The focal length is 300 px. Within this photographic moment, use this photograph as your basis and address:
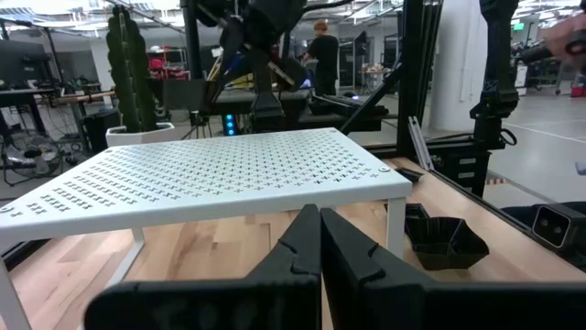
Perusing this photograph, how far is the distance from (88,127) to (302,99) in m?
3.00

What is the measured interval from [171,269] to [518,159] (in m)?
2.80

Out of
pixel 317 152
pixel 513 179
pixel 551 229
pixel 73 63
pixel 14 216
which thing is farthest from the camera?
pixel 73 63

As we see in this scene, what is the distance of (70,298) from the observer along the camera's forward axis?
13.79 inches

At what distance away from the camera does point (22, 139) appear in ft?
9.51

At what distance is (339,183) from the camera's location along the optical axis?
0.24 meters

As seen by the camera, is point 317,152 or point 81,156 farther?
point 81,156

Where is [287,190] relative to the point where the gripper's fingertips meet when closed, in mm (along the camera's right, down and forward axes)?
(-16, -2, 123)

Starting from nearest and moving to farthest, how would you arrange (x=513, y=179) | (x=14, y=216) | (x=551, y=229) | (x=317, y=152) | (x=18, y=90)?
(x=14, y=216) → (x=317, y=152) → (x=551, y=229) → (x=513, y=179) → (x=18, y=90)

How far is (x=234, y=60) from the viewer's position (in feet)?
1.38

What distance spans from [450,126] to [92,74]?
422.6cm

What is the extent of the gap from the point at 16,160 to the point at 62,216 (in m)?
3.58

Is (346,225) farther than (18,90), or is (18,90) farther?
(18,90)

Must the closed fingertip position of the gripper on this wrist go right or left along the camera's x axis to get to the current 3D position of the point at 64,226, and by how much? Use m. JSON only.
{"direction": "left", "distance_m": 0.172}

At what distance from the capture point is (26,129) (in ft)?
9.86

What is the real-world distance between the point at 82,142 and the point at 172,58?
1.33 meters

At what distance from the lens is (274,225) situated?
486 mm

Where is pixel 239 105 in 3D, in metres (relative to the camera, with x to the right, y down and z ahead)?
(-0.191, -0.211, 1.012)

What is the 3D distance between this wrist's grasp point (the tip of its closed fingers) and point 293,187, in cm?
12.6

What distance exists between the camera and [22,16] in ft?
10.27

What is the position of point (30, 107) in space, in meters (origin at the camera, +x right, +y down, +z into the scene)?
(-2.717, -0.617, 3.008)

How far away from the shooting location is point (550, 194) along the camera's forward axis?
1886mm

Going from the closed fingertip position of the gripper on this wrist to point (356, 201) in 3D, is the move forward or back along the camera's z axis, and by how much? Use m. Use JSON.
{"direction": "forward", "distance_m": 0.119}

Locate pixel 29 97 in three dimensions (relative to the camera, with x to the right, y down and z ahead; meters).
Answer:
(-2.701, -0.713, 2.981)

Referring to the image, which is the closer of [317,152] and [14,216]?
[14,216]

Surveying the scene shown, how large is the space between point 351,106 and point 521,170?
2.04 meters

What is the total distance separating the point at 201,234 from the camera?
0.47m
